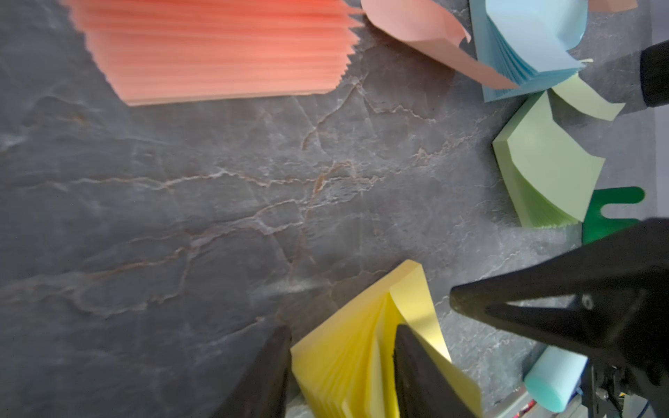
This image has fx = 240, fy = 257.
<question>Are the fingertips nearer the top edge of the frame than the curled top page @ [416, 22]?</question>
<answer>No.</answer>
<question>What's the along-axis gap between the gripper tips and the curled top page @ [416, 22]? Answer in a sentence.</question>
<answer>To be level with the curled top page @ [416, 22], the gripper must still advance 3.8 inches.</answer>
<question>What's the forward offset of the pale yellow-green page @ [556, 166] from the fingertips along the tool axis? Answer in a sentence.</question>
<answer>The pale yellow-green page @ [556, 166] lies ahead of the gripper tips, along the gripper axis, by 4.4 inches.</answer>
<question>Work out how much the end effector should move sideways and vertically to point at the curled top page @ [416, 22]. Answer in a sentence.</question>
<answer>You point straight at the curled top page @ [416, 22] after moving 1.7 inches right and 4.5 inches up.</answer>
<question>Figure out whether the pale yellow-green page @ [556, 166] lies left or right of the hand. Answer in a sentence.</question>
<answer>The lateral correction needed for the pale yellow-green page @ [556, 166] is to the right.</answer>
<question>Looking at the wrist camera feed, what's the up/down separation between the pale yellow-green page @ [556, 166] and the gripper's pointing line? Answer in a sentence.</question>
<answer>In tool coordinates, the vertical delta from the gripper's pointing axis to the pale yellow-green page @ [556, 166] is 1.3 inches up.</answer>
